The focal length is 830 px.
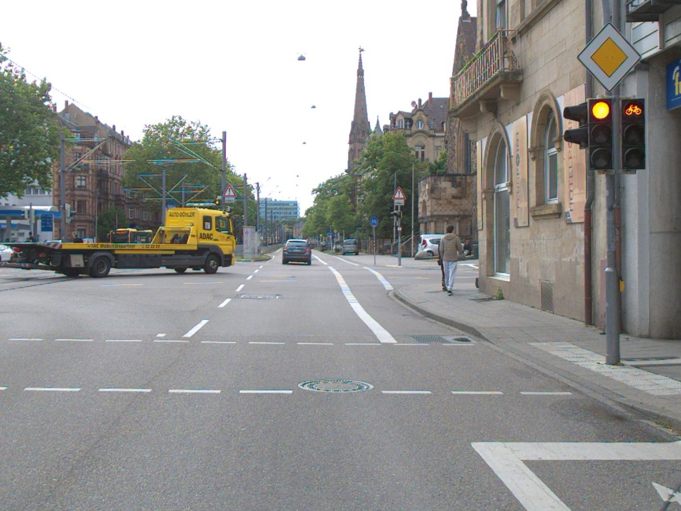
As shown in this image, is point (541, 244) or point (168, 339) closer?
point (168, 339)

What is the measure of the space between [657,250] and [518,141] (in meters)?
6.17

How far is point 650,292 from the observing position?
40.9 ft

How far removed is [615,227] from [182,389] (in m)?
7.53

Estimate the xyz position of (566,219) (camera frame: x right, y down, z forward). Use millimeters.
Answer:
(4071, -611, 15135)

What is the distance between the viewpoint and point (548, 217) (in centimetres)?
1621

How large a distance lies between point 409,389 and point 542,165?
31.5 feet

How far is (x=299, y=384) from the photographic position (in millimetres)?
8655

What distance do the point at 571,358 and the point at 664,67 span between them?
4569 millimetres

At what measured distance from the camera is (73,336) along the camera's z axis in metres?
12.3

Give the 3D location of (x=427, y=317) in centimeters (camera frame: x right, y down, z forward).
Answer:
(183, 124, 1752)

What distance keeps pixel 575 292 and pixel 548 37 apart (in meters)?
4.76

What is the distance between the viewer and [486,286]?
2143cm

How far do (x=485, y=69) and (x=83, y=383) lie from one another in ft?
44.2

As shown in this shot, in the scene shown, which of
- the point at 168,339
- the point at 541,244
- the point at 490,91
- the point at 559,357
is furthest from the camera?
the point at 490,91

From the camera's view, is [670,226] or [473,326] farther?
[473,326]

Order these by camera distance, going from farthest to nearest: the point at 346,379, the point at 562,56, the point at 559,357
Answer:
the point at 562,56 > the point at 559,357 > the point at 346,379

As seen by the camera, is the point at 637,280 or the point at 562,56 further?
the point at 562,56

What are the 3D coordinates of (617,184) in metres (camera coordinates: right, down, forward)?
(4.25, -1.04, 12.84)

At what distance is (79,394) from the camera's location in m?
7.73

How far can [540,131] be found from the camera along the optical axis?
16821 mm

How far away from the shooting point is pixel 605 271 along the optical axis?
515 inches

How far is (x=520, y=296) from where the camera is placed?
60.0 feet
